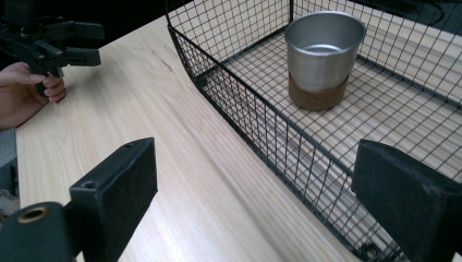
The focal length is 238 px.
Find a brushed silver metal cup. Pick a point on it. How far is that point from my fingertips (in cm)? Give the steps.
Where the fingertips would meet: pixel (249, 144), depth ≈ 11.2 cm
Brushed silver metal cup: pixel (324, 57), depth ≈ 22.2 cm
Forward = object depth - fingertip depth = 22.2 - 11.2 = 11.0 cm
Right of the fingertips ≈ 7.9 cm
Down from the fingertips ≈ -7.6 cm
Total distance = sqrt(forward^2 + right^2 + down^2) = sqrt(11.0^2 + 7.9^2 + (-7.6)^2) = 15.5 cm
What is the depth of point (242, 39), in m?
0.420
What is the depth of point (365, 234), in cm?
20.2
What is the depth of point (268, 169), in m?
0.261
